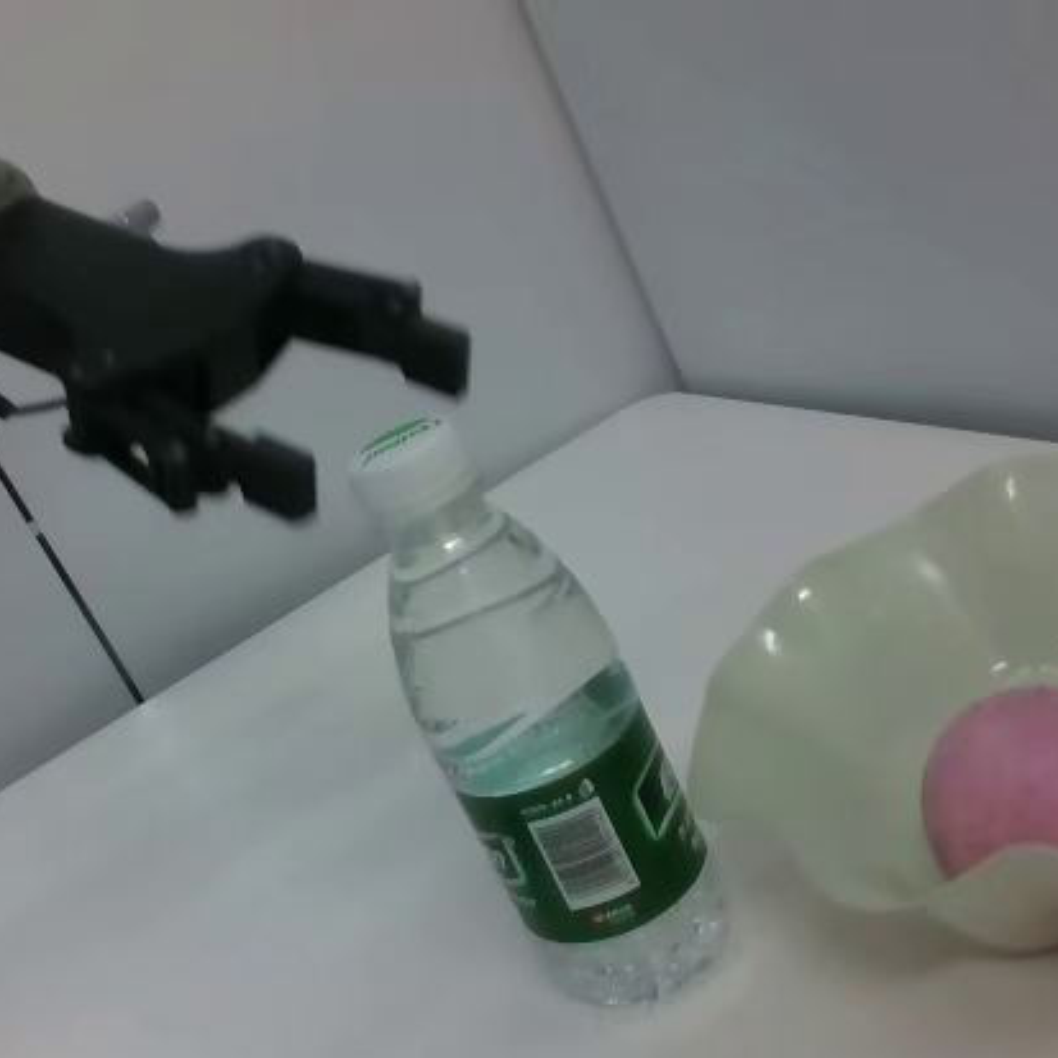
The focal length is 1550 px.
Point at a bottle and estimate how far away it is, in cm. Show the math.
Location: (559, 772)
Opposite edges: (383, 433), (678, 989)
Size in the image = sqrt((678 - 383)^2 + (989 - 433)^2) = 629 px
Actual size: about 18.1 cm
Depth = focal length * actual size / size in the image = 1550 * 18.1 / 629 = 44.6 cm
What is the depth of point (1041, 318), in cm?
62.5
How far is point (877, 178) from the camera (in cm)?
66.5
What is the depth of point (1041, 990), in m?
0.388
